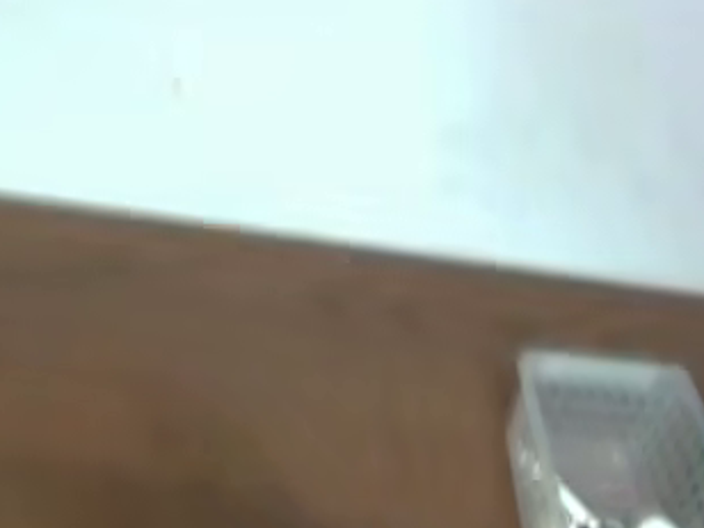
From where the picture was taken, the point at [202, 101] is about 76 centimeters away.
Between the point at [83, 106] and the point at [344, 364], the distance is 39 centimeters.
The point at [344, 364] lies at roughly 70 centimeters from the camera.
Given the point at [446, 161] and the point at [220, 481], the farther one from the lens is the point at [446, 161].
The direct distance between the point at [446, 161] and the point at [220, 481] works out to 40 centimeters.
The estimated depth of the point at [83, 106] from the camera is 77 centimeters.
Measured point to point, the point at [156, 117] and the point at [8, 289] are 24 centimeters apart.
Along the camera's viewing axis, the point at [8, 289] is 71 centimeters out.
